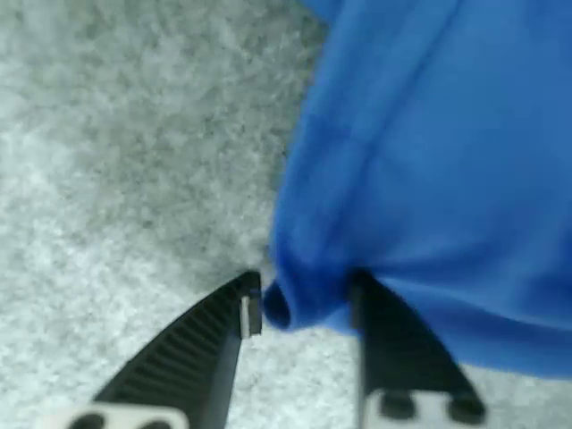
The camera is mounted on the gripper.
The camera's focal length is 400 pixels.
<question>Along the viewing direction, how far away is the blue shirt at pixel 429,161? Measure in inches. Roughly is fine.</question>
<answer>Depth: 4 in.</answer>
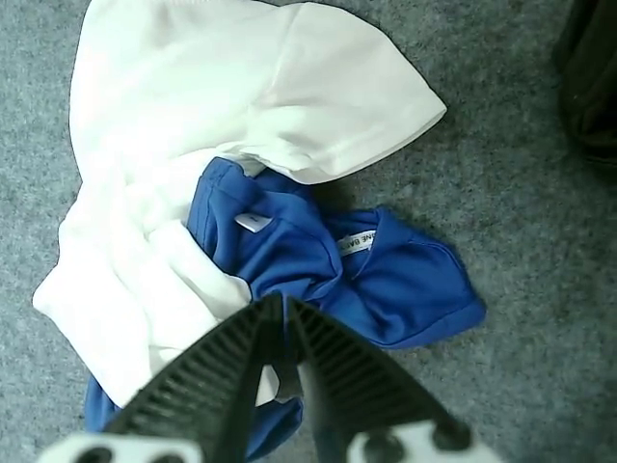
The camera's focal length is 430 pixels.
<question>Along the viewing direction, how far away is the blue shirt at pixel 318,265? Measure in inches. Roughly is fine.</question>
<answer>Depth: 9 in.</answer>
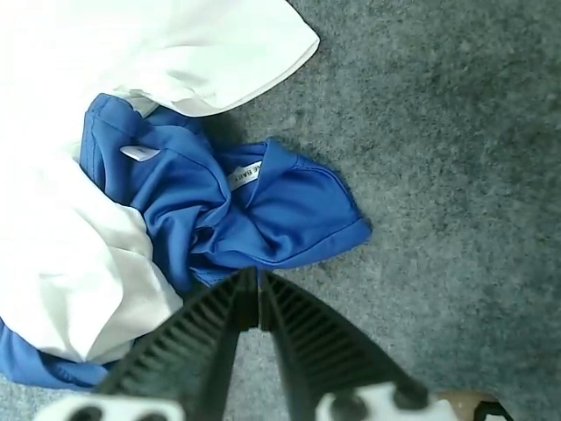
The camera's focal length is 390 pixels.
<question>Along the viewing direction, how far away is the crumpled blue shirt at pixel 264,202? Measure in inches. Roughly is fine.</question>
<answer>Depth: 10 in.</answer>
